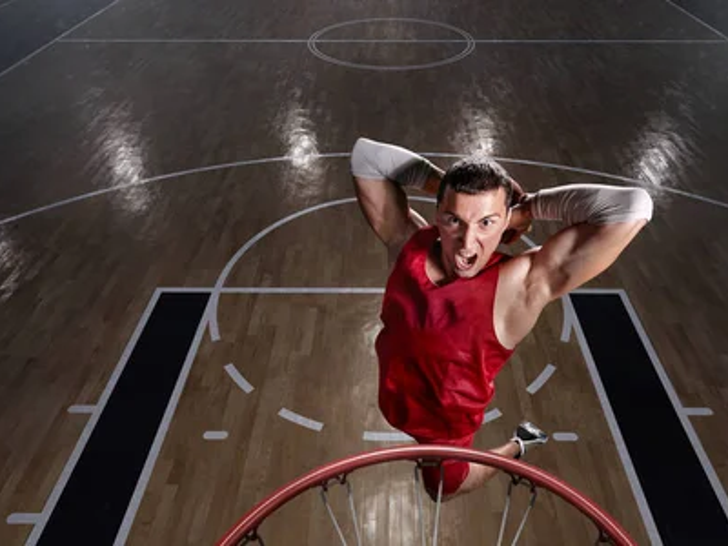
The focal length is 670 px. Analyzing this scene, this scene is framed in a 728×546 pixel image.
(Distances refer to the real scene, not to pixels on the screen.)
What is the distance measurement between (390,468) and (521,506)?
800mm

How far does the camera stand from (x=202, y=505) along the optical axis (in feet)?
12.8

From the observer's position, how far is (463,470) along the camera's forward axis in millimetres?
3296

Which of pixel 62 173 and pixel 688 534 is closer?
pixel 688 534

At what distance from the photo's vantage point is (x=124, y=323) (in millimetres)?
5337

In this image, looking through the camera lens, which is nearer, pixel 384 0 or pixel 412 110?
pixel 412 110

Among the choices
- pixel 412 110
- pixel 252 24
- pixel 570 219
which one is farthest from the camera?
pixel 252 24

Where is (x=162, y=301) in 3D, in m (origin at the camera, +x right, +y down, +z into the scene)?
(-1.63, 0.23, 5.55)

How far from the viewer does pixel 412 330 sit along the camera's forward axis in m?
2.82

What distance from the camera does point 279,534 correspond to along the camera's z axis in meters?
3.71

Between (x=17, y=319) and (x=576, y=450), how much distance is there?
4.31m

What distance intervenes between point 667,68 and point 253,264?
769cm

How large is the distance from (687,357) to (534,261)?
282cm

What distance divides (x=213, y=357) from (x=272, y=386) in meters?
0.55

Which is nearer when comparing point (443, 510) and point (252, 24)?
point (443, 510)

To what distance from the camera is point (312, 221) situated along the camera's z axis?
21.8 ft

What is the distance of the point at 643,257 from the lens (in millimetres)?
5951

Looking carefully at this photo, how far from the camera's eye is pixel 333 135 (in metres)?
8.40

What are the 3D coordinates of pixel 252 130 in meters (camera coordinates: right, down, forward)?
(-1.42, -1.81, 8.62)

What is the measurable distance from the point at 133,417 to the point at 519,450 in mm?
2487

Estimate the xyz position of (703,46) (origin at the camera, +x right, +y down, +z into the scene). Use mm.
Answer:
(5689, -3796, 11087)

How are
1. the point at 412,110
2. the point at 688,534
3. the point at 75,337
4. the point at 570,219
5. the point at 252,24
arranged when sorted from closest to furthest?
the point at 570,219 → the point at 688,534 → the point at 75,337 → the point at 412,110 → the point at 252,24

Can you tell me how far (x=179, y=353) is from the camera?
4993 mm
